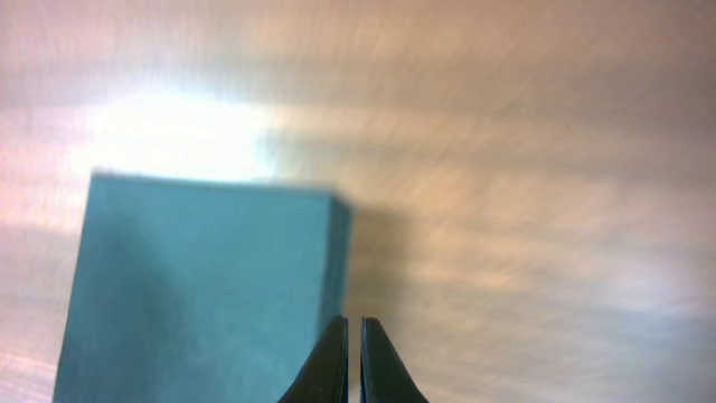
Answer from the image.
<question>From this vantage point, how far off is the point at (x=427, y=71)? I need it in cm. A rough figure will do. Just the number.</question>
<answer>33</answer>
<question>How far from the camera would you say the point at (x=99, y=375) is? I need it in cm. A rough figure will do. Just the number.</question>
<answer>26</answer>
<question>The point at (x=507, y=45) is how far from the camera? I need it in cm. A rough figure will do. Just the number.</question>
<answer>32</answer>
<question>Which is at a greater distance from the camera, the point at (x=55, y=206) or the point at (x=130, y=224)?</question>
<answer>point at (x=55, y=206)</answer>
<question>The point at (x=484, y=206) and the point at (x=130, y=224): distance? I need it in cm. A rough figure will do. Just the number.</question>
<answer>28</answer>
<question>Where along the depth axis is the point at (x=484, y=206), counting from the camera? I need it in cm. A rough figure will do. Just the number.</question>
<answer>31</answer>
<question>camera to the point at (x=358, y=167) distance pls
I need it in cm. A rough figure will do. Just the number.</question>
<answer>33</answer>
<question>distance from the point at (x=507, y=45) to the point at (x=427, y=71)? I need it in cm. A rough figure will do. Just the number.</question>
<answer>7</answer>
